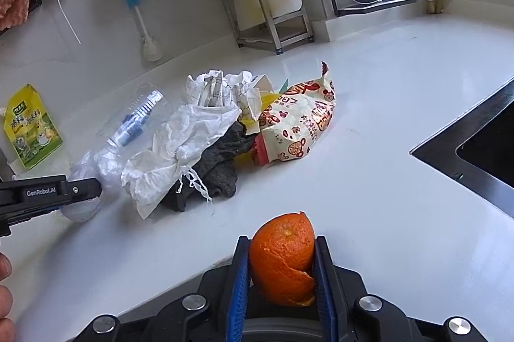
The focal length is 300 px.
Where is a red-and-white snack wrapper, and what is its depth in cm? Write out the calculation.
Pixel: (293, 121)
Opposite edges: (278, 98), (316, 141)
Size in the image = √((316 − 278)² + (141 − 98)²) = 57 px
Actual size ≈ 4.7 cm
Distance = focal length × actual size / size in the image = 300 × 4.7 / 57 = 24.7 cm
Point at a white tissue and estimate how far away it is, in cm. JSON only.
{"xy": [152, 171], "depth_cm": 19.8}
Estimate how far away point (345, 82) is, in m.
0.32
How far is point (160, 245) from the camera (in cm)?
19.3
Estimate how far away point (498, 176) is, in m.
0.16
